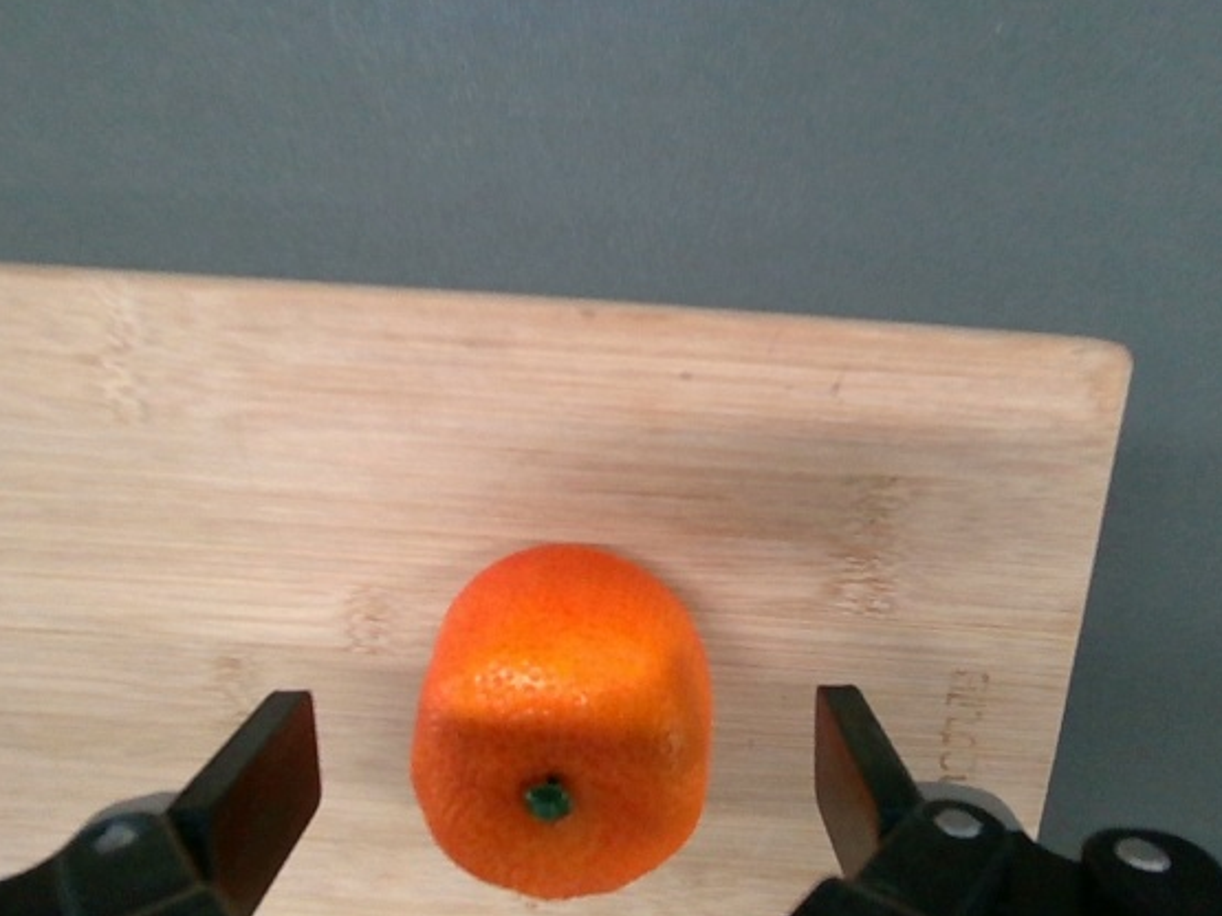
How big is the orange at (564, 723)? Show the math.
Physical size ~ 7.5 cm
Endpoints: (547, 899), (582, 544)
Size in pixels = sqrt((582 - 547)**2 + (899 - 544)**2) = 357 px
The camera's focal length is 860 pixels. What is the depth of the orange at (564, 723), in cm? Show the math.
Distance from the camera = focal length * physical size / size in pixels = 860 * 7.5 / 357 = 18.1 cm
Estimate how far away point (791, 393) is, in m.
0.200
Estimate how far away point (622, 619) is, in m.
0.181
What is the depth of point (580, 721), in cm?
16.4
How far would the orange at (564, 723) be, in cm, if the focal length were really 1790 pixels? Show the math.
Distance from the camera = focal length * physical size / size in pixels = 1790 * 7.5 / 357 = 37.6 cm
